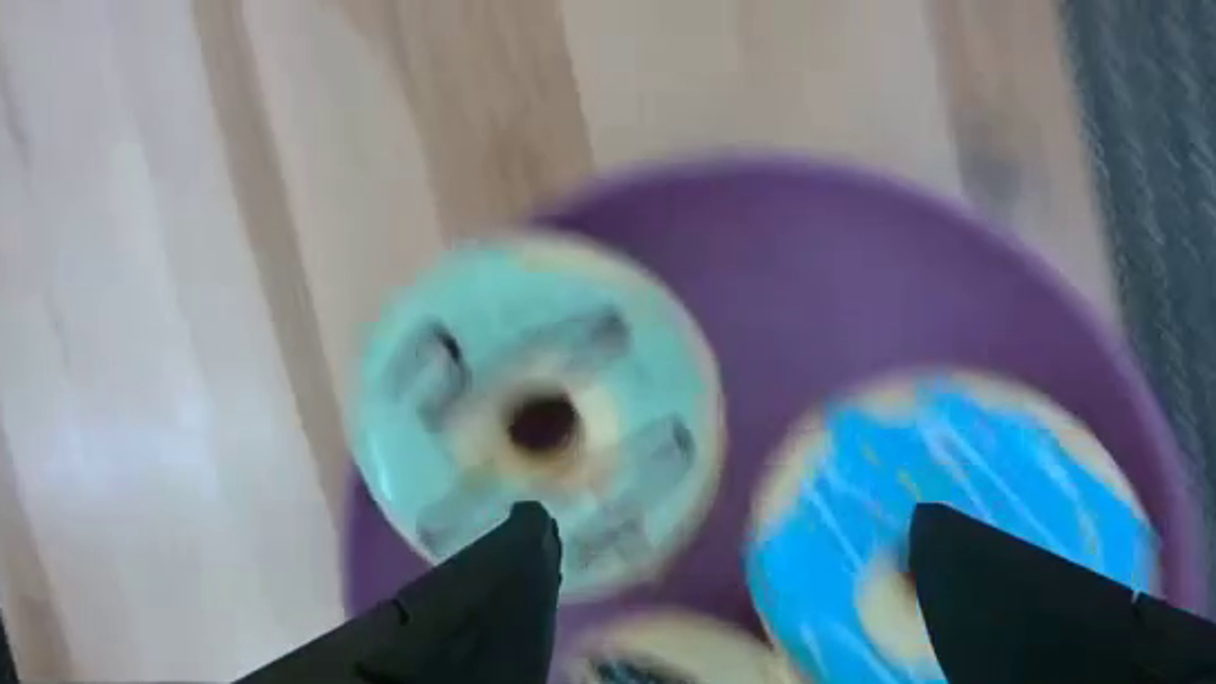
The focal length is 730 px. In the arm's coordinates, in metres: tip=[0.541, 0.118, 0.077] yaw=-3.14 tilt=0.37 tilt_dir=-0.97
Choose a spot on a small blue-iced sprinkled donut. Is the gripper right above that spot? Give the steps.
Small blue-iced sprinkled donut: at (957, 439)
Spot straight below the gripper: (769, 485)
Offset right in the picture ≈ 0.038 m
Offset up in the picture ≈ 0.010 m
Picture right, in the arm's axes = (cos(yaw), sin(yaw)) = (cos(-3.14), sin(-3.14)) = (-1.000, -0.002)
Picture up, in the arm's axes = (-sin(yaw), cos(yaw)) = (0.002, -1.000)
Move = offset right · picture right + offset up · picture up = 0.038 · (-1.000, -0.002) + 0.010 · (0.002, -1.000) = (-0.038, -0.010) m
New position = tip + move = (0.541, 0.118) + (-0.038, -0.010) = (0.503, 0.108) m
Distance to move = √((-0.038)² + (-0.010)²) = 0.039 m
Lined up (within 0.02 m)? 0.039 ≥ 0.02, so no
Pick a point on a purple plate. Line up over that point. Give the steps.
Purple plate: at (841, 280)
Spot straight below the gripper: (769, 485)
Offset right in the picture ≈ 0.015 m
Offset up in the picture ≈ 0.045 m
Picture right, in the arm's axes = (cos(yaw), sin(yaw)) = (cos(-3.14), sin(-3.14)) = (-1.000, -0.002)
Picture up, in the arm's axes = (-sin(yaw), cos(yaw)) = (0.002, -1.000)
Move = offset right · picture right + offset up · picture up = 0.015 · (-1.000, -0.002) + 0.045 · (0.002, -1.000) = (-0.015, -0.045) m
New position = tip + move = (0.541, 0.118) + (-0.015, -0.045) = (0.526, 0.073) m
Distance to move = √((-0.015)² + (-0.045)²) = 0.047 m
Lined up to begin with (within 0.02 m)? 0.047 ≥ 0.02, so no
